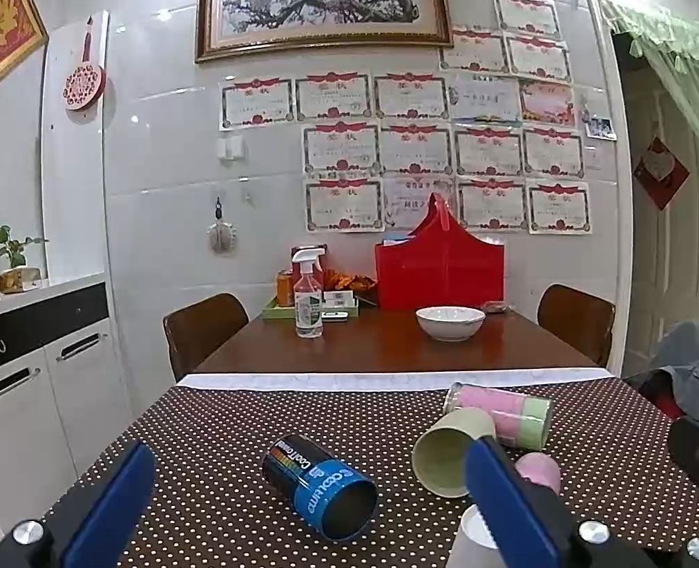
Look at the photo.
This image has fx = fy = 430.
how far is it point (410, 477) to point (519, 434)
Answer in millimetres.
141 mm
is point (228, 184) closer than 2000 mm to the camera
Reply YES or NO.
YES
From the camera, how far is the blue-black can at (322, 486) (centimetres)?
33.1 cm
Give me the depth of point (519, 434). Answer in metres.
0.454 m
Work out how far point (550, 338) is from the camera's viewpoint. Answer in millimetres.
964 mm
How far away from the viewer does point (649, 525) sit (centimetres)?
29.4 cm
